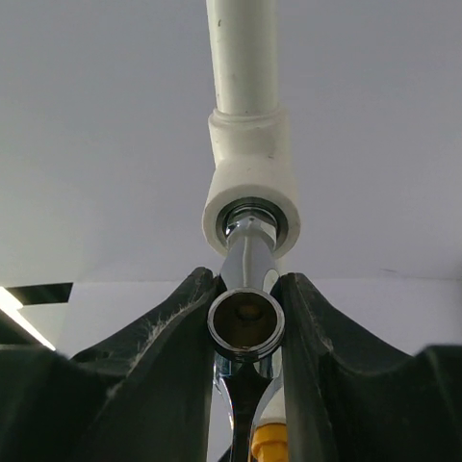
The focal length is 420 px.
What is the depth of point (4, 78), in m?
0.555
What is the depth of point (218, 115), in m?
0.168
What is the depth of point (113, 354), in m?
0.075
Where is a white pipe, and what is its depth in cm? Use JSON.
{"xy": [242, 21], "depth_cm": 14.3}
